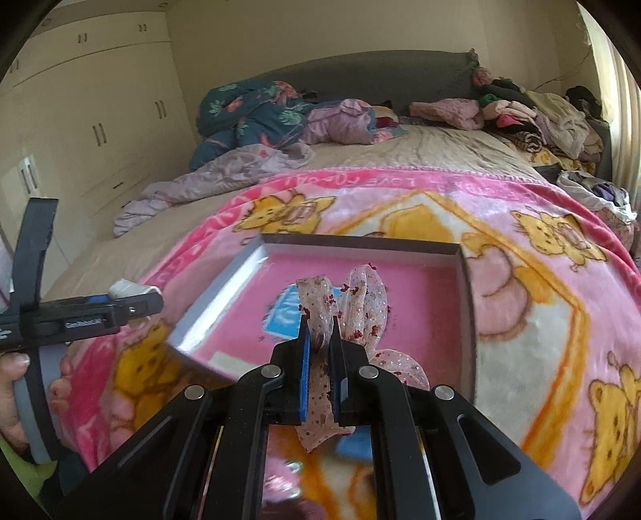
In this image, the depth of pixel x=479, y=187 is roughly 48 centimetres.
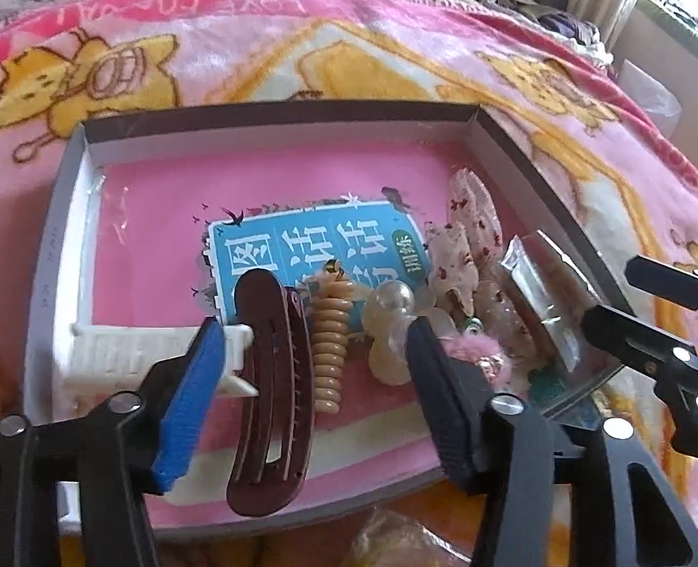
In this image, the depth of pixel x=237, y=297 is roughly 18 centimetres.
